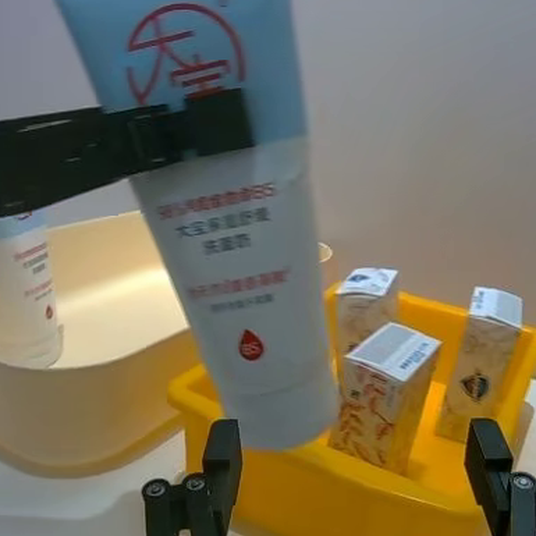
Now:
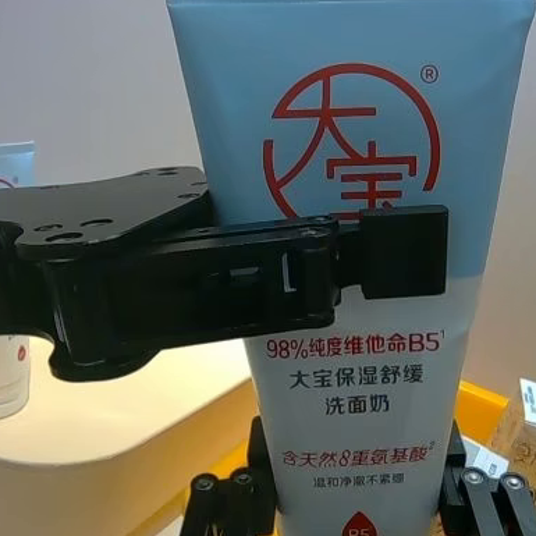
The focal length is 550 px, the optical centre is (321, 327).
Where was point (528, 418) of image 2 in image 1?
[472, 312]
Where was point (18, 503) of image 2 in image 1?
[41, 403]
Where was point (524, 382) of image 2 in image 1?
[478, 289]
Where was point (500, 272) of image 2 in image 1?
[464, 201]
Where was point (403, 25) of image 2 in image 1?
out of view
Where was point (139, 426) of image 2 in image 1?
hidden
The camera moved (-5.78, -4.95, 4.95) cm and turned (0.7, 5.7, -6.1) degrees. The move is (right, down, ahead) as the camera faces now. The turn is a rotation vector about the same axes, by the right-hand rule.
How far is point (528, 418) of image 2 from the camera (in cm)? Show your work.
Same point in image 1: (472, 312)
Lens distortion: small
With the camera's turn undone = (472, 312) rotated by (-0.7, -5.7, 6.1) degrees = (415, 332)
Disparity in x = 415 - 528 = -113 px
Pixels from centre = 415 - 321 = 94 px
Depth = (focal length · move right - pixels from centre · move ahead) / disparity = (550 · (-5.78) - 94 · 4.95) / (-113) = (-3179 - 465.3) / (-113) = -3644.3 / (-113) = 32.3 cm
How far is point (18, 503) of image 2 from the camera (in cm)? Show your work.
Same point in image 1: (41, 403)
Lens distortion: small
With the camera's turn undone = (41, 403) rotated by (-0.7, -5.7, 6.1) degrees = (-40, 380)
Disparity in y = 380 - 503 = -123 px
Pixels from centre = 380 - 327 = 53 px
Depth = (focal length · move down - pixels from centre · move ahead) / disparity = (550 · (-4.95) - 53 · 4.95) / (-123) = (-2722.5 - 262.35) / (-123) = -2984.85 / (-123) = 24.3 cm
